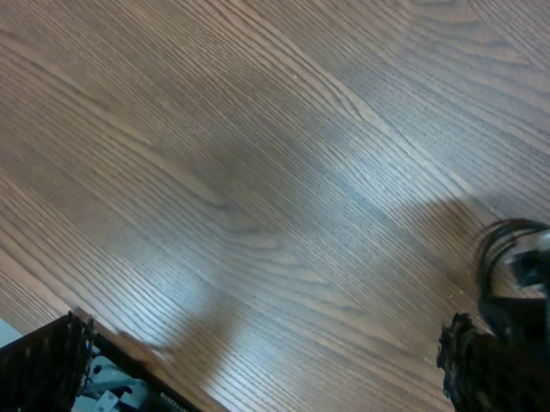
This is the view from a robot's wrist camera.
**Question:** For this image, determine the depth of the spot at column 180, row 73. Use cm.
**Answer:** approximately 36.1 centimetres

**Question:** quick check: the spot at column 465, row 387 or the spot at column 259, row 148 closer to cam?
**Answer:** the spot at column 465, row 387

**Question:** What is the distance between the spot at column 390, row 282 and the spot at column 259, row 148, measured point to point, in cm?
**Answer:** approximately 19.0 centimetres

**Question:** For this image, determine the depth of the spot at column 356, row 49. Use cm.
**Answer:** approximately 35.1 centimetres

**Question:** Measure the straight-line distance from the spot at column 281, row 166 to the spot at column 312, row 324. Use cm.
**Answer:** approximately 16.9 centimetres

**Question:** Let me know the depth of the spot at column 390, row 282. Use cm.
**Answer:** approximately 38.1 centimetres

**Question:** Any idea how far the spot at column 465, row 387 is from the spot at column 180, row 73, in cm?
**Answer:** approximately 35.1 centimetres

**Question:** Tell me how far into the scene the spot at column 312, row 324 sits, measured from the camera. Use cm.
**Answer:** approximately 39.2 centimetres

